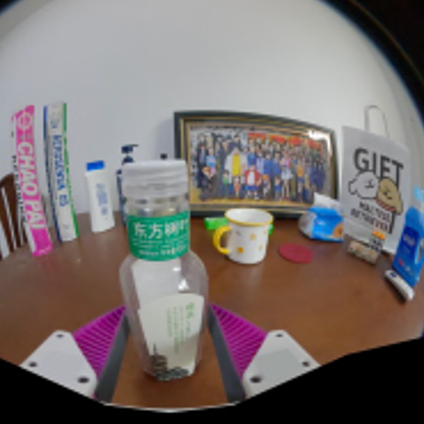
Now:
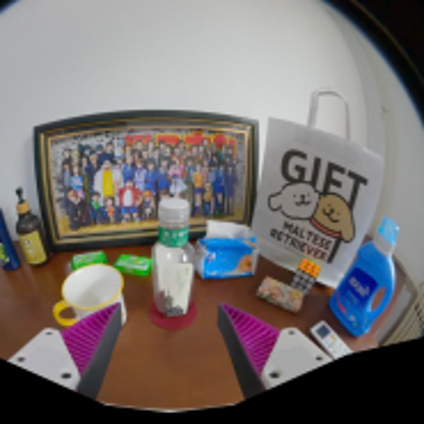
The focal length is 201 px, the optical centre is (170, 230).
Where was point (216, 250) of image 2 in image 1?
[320, 216]
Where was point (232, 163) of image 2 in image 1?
[321, 162]
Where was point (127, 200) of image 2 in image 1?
[250, 180]
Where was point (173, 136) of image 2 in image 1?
[280, 136]
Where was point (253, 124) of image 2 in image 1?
[331, 132]
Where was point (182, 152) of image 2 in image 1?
[288, 149]
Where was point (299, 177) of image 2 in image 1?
[365, 167]
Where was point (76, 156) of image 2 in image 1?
[210, 141]
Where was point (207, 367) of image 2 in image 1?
[330, 285]
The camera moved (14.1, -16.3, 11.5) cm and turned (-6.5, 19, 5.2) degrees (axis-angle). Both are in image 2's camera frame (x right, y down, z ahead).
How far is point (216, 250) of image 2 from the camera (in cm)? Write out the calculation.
Same point in image 1: (320, 216)
Lens distortion: too large to triangulate
Estimated depth ≈ 40.6 cm
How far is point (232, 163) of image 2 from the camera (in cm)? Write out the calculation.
Same point in image 1: (321, 162)
Lens distortion: too large to triangulate
Estimated depth ≈ 52.1 cm
